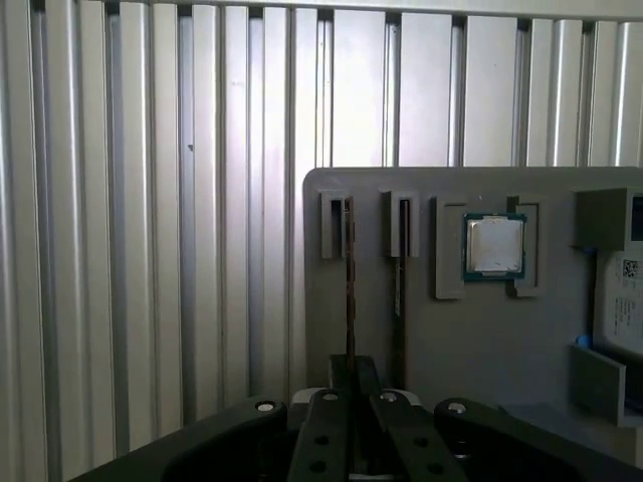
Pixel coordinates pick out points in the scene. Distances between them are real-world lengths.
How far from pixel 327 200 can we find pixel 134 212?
0.11 meters

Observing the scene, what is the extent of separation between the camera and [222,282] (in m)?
0.23

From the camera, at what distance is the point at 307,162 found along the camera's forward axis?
0.748 feet

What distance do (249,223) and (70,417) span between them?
0.16 m

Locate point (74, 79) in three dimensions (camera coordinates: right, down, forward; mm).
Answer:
(-138, -93, 220)

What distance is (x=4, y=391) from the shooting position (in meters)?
0.23

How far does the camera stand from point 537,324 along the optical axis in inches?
9.25

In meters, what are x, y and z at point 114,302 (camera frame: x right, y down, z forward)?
(-0.120, 0.033, 0.228)

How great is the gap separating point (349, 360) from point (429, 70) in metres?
0.17

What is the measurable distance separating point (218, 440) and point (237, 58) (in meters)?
0.20

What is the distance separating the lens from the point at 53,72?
21.8 cm

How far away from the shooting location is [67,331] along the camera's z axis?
0.746 feet

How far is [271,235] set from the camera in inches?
9.04

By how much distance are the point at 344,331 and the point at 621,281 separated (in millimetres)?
152

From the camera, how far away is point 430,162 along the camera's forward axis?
23.1 centimetres

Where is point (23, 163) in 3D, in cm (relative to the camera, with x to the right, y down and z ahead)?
(-16.7, -4.6, 22.0)

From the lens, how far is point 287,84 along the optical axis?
0.740ft

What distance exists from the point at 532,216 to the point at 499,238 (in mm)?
24
